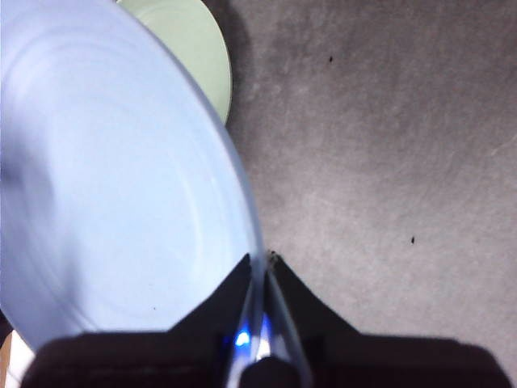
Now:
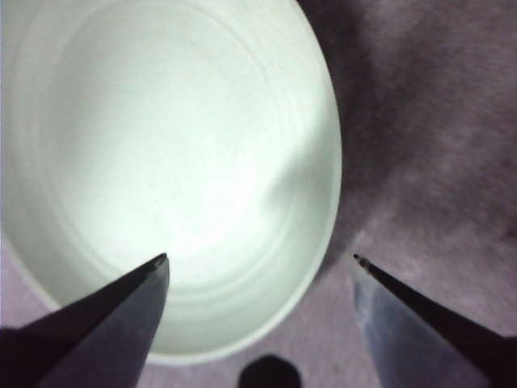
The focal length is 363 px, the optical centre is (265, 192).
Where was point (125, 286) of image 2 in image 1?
on the gripper
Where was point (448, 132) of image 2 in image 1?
[270, 25]
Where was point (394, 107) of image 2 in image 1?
[249, 25]
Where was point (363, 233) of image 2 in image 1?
[256, 83]
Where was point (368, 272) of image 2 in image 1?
on the gripper
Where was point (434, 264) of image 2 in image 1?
[284, 82]
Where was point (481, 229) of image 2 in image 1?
[294, 58]
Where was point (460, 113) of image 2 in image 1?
[271, 16]
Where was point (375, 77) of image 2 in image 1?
[240, 17]
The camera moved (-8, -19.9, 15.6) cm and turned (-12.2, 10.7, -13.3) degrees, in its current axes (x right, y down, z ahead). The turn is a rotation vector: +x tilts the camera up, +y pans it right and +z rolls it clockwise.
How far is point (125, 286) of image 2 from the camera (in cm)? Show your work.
In image 1: it moves with the camera, so can't triangulate
Depth ≈ 10.0 cm
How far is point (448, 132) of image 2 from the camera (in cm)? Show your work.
In image 1: (270, 25)
Lens distortion: small
With the camera's turn undone = (270, 25) rotated by (12.2, -10.7, 13.3) degrees = (252, -83)
Shift in y = -83 − 132 = -215 px
Pixels from centre = -83 − 192 = -275 px
Depth = (focal length × move down − pixels from centre × move ahead) / shift = (363 × (-19.9) − (-275) × 15.6) / (-215) = (-7223.7 − (-4290)) / (-215) = -2933.7 / (-215) = 13.6 cm
